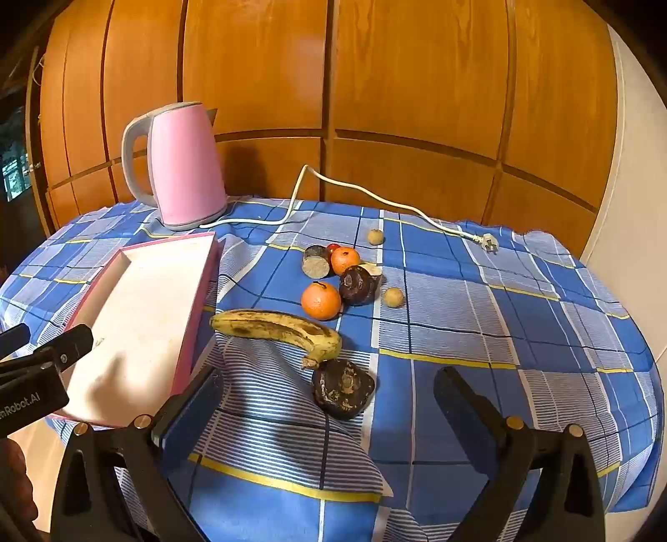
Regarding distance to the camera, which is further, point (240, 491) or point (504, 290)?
point (504, 290)

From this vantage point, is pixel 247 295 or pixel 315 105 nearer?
pixel 247 295

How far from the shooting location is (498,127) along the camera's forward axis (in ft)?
1.180

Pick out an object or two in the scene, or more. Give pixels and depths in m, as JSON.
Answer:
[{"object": "spotted banana", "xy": [275, 327], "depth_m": 0.222}, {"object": "dark wrinkled fruit", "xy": [343, 389], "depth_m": 0.176}]

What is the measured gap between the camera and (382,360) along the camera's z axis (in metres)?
0.227

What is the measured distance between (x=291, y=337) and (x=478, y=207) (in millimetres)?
505

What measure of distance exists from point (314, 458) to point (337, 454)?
0.015m

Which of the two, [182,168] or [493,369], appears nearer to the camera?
[493,369]

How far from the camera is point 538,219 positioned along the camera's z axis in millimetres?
450

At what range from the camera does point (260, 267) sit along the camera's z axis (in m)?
0.329

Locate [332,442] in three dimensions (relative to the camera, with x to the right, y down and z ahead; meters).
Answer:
(0.003, 0.094, 0.139)

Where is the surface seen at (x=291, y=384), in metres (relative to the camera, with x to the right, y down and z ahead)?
(-0.027, 0.069, 0.180)

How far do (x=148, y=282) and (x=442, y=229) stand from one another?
0.513m

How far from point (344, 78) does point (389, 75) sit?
89mm

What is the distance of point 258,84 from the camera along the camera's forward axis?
0.396 metres

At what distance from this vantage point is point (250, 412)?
0.165 m

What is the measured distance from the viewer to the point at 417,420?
177 millimetres

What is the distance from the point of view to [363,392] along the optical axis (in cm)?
18.2
